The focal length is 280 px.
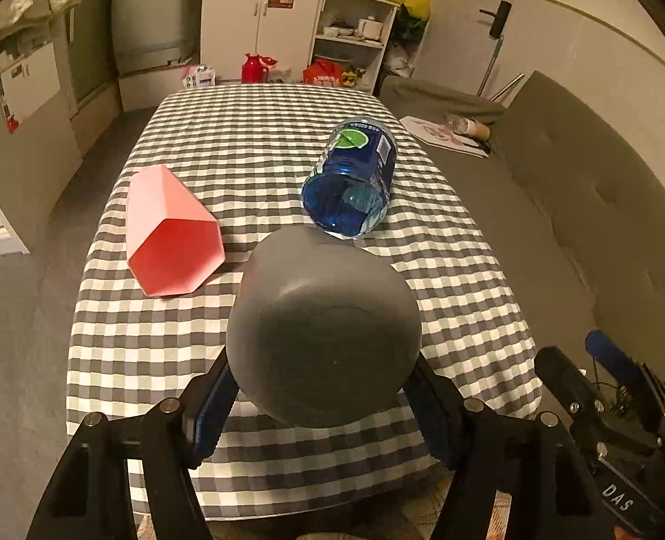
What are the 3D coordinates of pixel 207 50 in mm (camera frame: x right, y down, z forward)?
(-756, -1380, 1229)

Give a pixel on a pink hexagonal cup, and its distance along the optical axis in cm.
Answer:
(170, 234), 14.5 cm

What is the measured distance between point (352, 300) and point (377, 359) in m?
0.023

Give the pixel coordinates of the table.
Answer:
[248, 156]

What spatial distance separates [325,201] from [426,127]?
3.043 feet

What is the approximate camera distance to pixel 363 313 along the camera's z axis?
0.246ft

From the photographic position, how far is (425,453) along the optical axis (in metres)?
0.150

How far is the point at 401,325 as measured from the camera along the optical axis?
79mm

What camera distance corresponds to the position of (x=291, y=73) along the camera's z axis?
137.6cm

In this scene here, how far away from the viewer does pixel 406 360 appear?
8.5 cm

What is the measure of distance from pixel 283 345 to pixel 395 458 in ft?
0.435

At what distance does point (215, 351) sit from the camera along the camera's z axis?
166 mm

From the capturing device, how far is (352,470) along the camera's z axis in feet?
0.454

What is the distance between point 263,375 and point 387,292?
0.043 m

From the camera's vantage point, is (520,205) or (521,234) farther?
(520,205)

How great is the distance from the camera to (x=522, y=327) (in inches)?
8.78

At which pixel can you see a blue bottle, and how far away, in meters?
[352, 183], 0.199 meters

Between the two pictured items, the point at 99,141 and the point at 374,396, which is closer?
the point at 374,396

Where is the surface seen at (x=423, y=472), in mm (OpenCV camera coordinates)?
(61, 131, 143)

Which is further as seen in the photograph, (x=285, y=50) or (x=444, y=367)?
(x=285, y=50)

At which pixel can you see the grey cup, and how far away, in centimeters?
[324, 335], 7.6 centimeters
